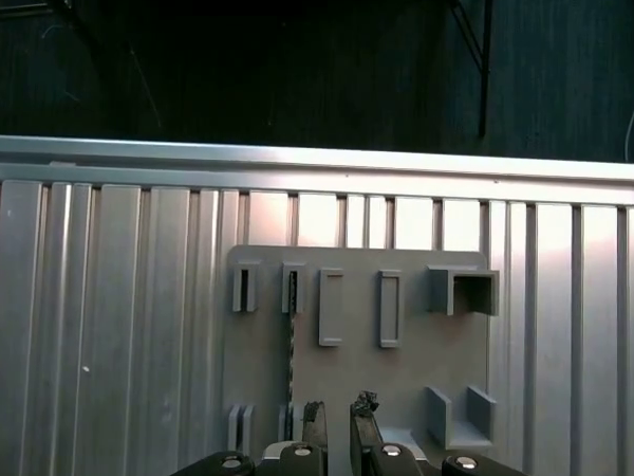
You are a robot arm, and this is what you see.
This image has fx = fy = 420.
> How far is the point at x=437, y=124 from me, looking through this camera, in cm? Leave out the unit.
120
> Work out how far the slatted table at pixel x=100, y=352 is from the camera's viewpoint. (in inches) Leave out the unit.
13
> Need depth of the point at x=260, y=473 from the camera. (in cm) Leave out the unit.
10
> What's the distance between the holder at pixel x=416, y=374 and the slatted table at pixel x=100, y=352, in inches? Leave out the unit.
10
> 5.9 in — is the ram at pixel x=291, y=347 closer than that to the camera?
No.
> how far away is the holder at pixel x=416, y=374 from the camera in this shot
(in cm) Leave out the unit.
33
